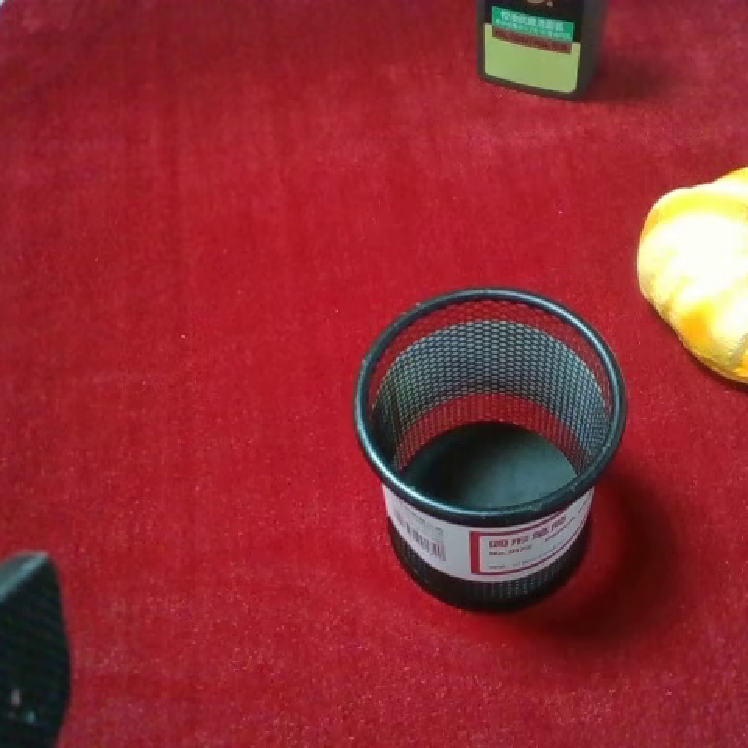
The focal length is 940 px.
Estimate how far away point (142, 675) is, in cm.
11.3
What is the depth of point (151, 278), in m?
0.47
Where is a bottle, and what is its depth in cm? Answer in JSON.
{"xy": [538, 45], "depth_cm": 50.1}
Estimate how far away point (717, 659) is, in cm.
36.0
